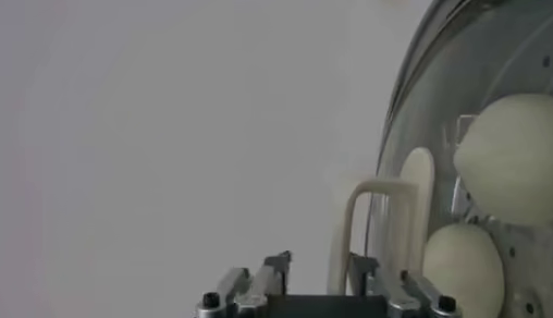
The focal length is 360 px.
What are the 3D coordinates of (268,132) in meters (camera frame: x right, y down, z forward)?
(-0.011, -0.038, 0.524)

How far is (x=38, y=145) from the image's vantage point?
526mm

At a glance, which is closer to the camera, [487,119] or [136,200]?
[487,119]

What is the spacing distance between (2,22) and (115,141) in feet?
0.740

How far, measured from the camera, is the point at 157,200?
52.0cm

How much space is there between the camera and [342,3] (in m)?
0.534

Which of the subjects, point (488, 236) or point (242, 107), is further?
point (242, 107)

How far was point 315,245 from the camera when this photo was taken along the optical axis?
0.509 m

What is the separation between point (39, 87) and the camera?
53.1 centimetres

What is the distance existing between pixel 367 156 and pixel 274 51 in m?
0.204

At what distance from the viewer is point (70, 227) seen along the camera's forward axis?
0.519 meters

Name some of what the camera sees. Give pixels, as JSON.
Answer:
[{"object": "cream handle", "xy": [346, 228]}]

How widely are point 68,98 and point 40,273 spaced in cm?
24.7

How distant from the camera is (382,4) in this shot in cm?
53.3

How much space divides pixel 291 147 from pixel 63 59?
345 millimetres

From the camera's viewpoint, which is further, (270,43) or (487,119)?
(270,43)

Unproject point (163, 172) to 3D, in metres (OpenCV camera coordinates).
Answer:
(-0.159, 0.020, 0.523)

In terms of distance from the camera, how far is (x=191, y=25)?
1.759 ft
